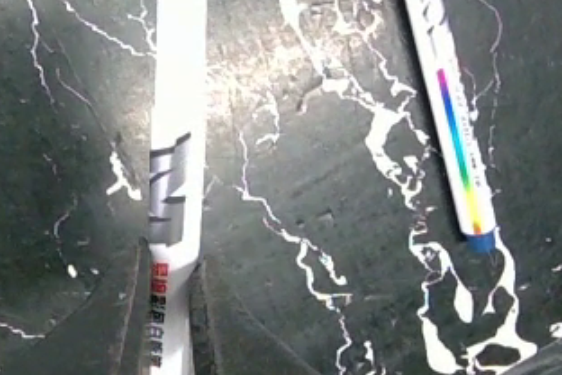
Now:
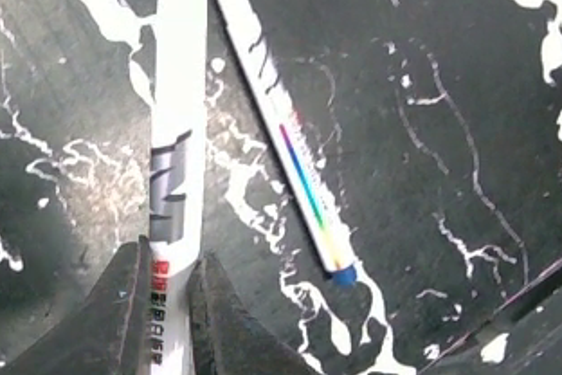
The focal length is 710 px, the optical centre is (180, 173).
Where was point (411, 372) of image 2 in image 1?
[532, 348]
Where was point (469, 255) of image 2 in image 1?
out of view
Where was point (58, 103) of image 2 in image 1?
hidden
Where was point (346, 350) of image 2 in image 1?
[467, 318]
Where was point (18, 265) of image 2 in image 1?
[137, 195]
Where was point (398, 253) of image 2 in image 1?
[541, 221]
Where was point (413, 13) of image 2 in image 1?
out of view
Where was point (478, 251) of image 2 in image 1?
out of view
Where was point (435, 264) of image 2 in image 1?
out of view
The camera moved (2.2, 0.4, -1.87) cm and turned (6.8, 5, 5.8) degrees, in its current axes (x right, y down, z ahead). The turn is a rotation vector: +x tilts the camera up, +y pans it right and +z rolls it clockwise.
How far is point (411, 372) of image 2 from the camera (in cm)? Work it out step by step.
In image 1: (532, 348)
Lens distortion: small
Corrected for the turn = (532, 348) rotated by (-6.8, -5, -5.8) degrees = (488, 398)
Shift in x = 488 - 411 = 77 px
Pixels from centre = 488 - 180 = 308 px
Depth = (focal length × move right - pixels from centre × move ahead) / shift = (710 × 2.2 - 308 × (-1.87)) / 77 = (1562 - (-575.96)) / 77 = 2137.96 / 77 = 27.8 cm
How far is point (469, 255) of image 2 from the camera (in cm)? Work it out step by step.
In image 1: out of view, so can't triangulate
Depth ≈ 27.5 cm
